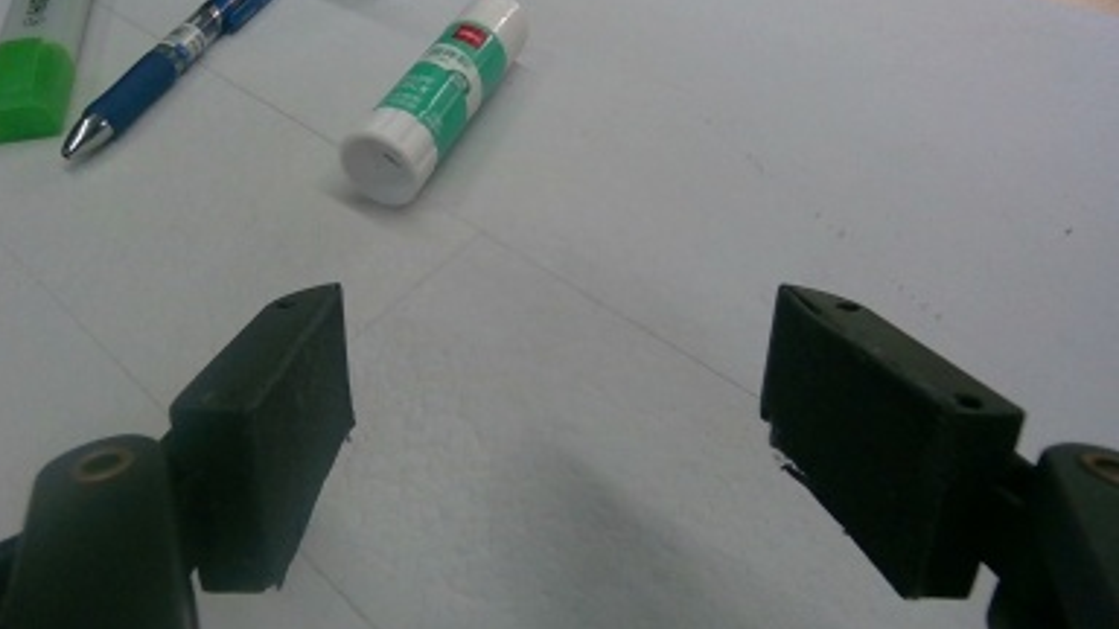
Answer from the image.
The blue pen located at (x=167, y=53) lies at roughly 22.6 cm from the camera.
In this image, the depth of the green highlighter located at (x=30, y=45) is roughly 21.7 cm.
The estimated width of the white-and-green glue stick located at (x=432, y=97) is 2.5 cm.
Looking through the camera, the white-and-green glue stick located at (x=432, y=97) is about 18.7 cm away.
